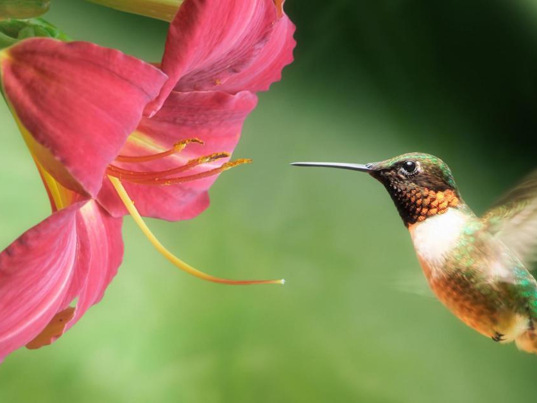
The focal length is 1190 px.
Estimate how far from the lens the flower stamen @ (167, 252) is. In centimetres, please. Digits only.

31.9

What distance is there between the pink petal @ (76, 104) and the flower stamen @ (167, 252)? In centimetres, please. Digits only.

5.7

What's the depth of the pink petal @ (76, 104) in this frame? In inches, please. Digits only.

10.9

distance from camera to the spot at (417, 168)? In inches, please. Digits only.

14.6

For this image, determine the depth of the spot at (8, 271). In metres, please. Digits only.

0.279

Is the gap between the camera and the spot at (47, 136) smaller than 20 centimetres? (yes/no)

no

